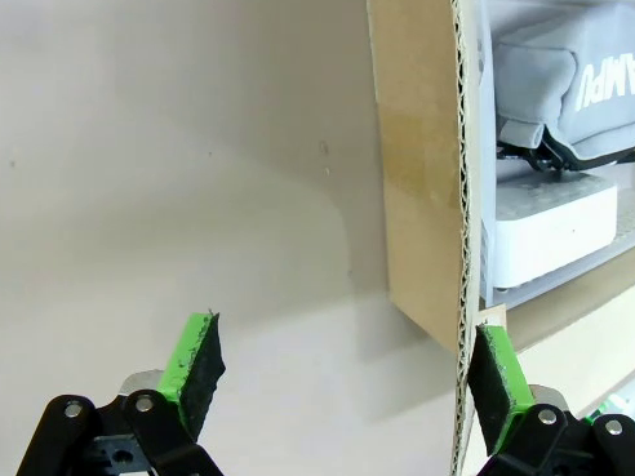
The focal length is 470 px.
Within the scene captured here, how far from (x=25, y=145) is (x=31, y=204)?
0.04m

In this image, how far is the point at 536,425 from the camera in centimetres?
9.0

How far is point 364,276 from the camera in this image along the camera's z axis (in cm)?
33.7

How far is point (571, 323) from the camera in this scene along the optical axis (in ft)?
0.93

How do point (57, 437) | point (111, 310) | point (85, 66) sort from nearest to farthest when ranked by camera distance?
1. point (57, 437)
2. point (85, 66)
3. point (111, 310)

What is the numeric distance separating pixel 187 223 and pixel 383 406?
0.768 feet

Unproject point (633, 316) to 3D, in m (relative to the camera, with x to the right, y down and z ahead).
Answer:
(0.259, 0.068, 0.322)

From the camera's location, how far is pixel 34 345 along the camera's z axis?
0.26m

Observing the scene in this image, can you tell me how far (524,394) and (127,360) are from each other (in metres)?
0.26

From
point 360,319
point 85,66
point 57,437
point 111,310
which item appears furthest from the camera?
point 360,319

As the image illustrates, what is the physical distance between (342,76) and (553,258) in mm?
188

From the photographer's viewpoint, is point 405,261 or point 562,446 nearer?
point 562,446

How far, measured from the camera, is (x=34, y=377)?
0.27 meters

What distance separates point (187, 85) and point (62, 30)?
0.08 meters

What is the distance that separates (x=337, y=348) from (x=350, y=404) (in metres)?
0.06

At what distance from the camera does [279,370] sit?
33.6cm

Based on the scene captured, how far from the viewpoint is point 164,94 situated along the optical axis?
0.821ft

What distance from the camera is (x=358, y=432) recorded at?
387mm

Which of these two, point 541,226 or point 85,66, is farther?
point 541,226

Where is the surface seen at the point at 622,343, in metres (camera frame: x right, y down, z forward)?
(0.256, 0.092, 0.330)

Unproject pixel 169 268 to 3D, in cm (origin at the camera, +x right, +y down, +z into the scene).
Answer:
(-9.2, 2.0, 28.3)

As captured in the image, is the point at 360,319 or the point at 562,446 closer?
the point at 562,446

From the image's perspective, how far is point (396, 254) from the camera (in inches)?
12.68
